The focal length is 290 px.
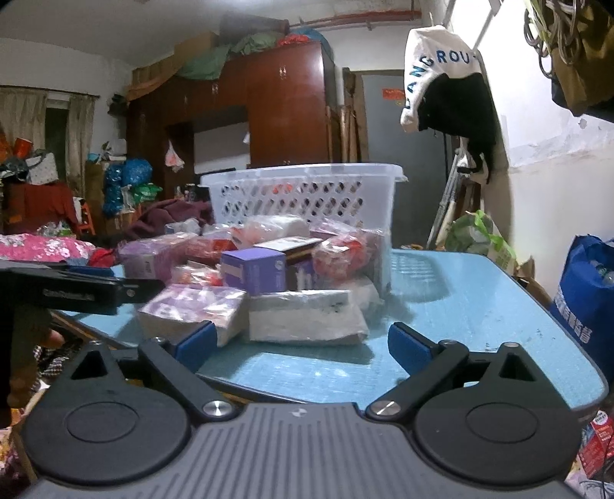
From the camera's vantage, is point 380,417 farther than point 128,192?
No

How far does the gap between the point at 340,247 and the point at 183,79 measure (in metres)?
3.501

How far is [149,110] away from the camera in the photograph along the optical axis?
9.502 feet

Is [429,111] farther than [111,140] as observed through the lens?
No

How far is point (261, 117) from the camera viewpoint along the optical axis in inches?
99.44

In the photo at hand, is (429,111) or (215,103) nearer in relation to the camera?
(429,111)

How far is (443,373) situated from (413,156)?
2826 mm

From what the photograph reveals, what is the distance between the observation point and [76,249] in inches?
50.28

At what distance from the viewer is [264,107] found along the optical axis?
98.12 inches

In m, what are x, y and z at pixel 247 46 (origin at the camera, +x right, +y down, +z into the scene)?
(-0.590, -2.197, 2.354)

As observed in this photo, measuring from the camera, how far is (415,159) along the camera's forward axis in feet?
8.226

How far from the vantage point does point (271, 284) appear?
0.208 metres

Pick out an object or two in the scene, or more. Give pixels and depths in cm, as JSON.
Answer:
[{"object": "small purple carton", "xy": [255, 269], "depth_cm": 20.2}, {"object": "grey-white wrapped packet", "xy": [307, 315], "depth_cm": 18.5}, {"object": "purple-printed packet", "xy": [196, 307], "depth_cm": 17.4}]

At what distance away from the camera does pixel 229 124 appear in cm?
310.3

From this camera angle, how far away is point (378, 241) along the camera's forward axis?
23.8 cm

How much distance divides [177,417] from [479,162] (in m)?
1.491

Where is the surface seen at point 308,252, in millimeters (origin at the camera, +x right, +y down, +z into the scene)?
(4, -4, 250)

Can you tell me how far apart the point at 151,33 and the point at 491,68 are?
3.789 m
